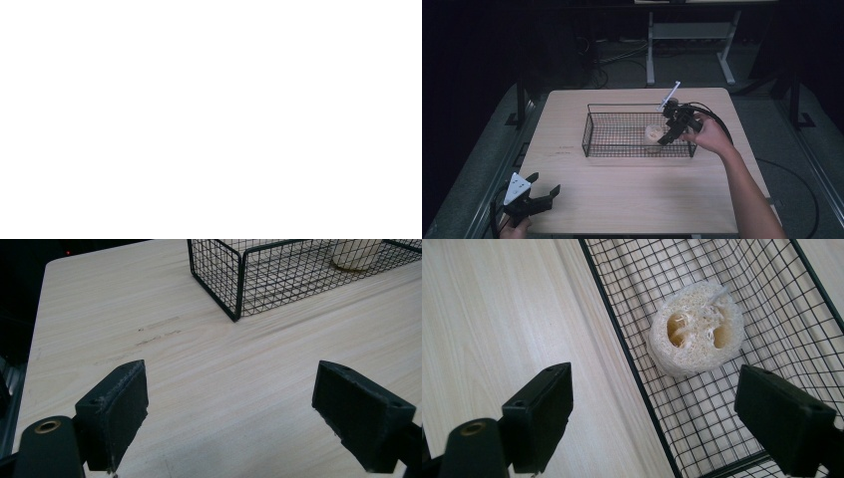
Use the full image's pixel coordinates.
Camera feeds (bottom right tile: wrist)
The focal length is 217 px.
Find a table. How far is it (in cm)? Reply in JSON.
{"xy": [496, 313], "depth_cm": 25.0}
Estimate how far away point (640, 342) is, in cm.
23.4
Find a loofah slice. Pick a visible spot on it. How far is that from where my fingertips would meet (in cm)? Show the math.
Where the fingertips would meet: pixel (649, 370), depth ≈ 11.2 cm
Loofah slice: pixel (696, 336), depth ≈ 15.2 cm
Forward = object depth − fingertip depth = 15.2 − 11.2 = 4.0 cm
Right of the fingertips ≈ 3.6 cm
Down from the fingertips ≈ -2.1 cm
Total distance = √(forward² + right² + down²) = √(4.0² + 3.6² + (-2.1)²) = 5.8 cm
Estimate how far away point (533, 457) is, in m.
0.07
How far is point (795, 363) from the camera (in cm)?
22.0
